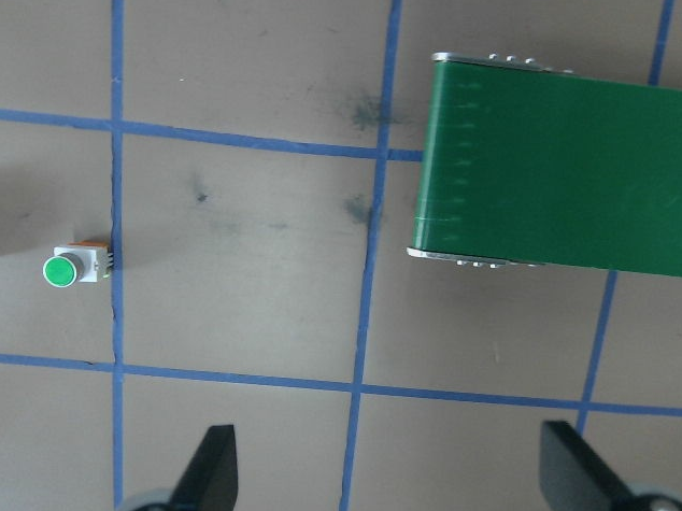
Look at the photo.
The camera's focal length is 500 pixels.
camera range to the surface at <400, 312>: 50 centimetres
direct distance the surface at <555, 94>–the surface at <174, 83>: 33 centimetres
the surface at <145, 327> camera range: 50 centimetres
